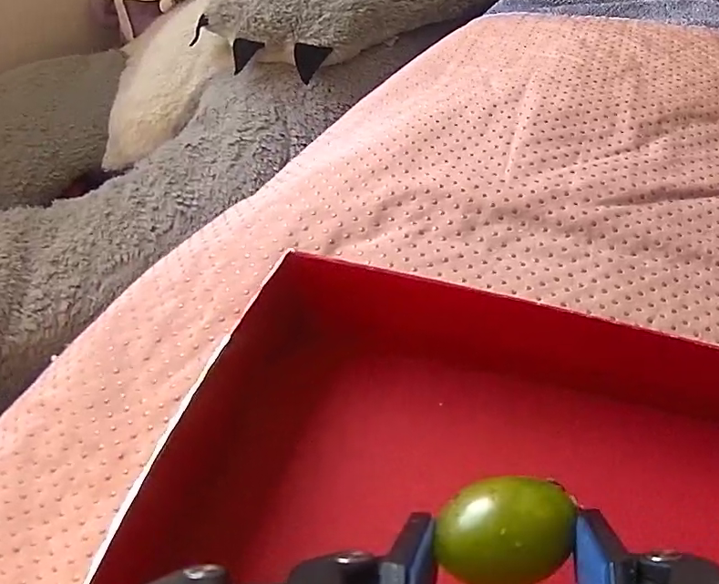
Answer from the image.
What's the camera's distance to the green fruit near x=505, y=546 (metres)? 0.131
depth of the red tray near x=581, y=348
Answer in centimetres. 21.4
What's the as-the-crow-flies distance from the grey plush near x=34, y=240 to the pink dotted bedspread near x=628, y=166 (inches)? 22.8
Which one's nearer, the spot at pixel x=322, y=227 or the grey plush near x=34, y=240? spot at pixel x=322, y=227
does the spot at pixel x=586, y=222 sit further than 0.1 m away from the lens yes
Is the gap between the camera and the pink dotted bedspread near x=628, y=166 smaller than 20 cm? no
